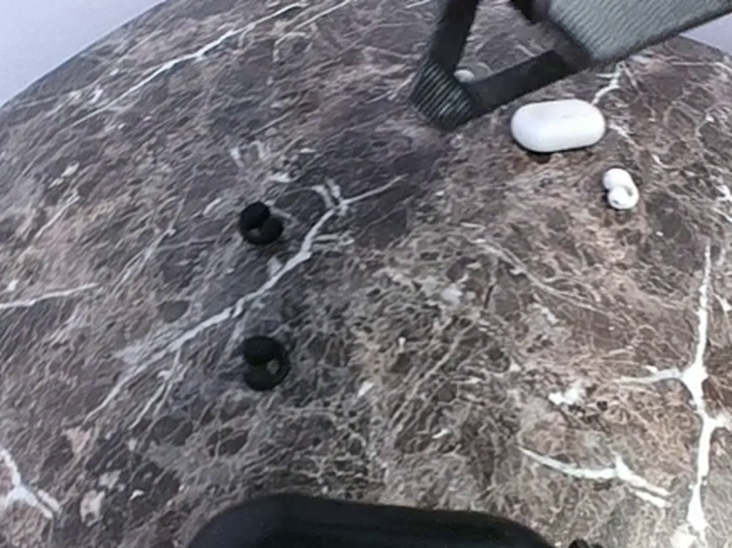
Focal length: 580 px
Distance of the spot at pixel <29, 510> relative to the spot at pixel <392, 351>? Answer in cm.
The estimated distance from the spot at pixel <29, 510> to the spot at pixel <392, 351> is 19.0 cm.
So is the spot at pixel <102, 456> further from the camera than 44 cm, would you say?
No
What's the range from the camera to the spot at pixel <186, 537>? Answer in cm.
Relative to the camera, the spot at pixel <186, 537> sits at a depth of 21.5 cm.
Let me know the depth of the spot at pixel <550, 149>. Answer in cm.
The camera sees the spot at pixel <550, 149> at a depth of 36.3 cm.
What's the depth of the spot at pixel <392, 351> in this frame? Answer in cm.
The z-distance from the camera to the spot at pixel <392, 351> is 27.3 cm.
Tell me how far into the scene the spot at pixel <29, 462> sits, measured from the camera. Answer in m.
The camera sees the spot at pixel <29, 462> at a depth of 0.236 m.
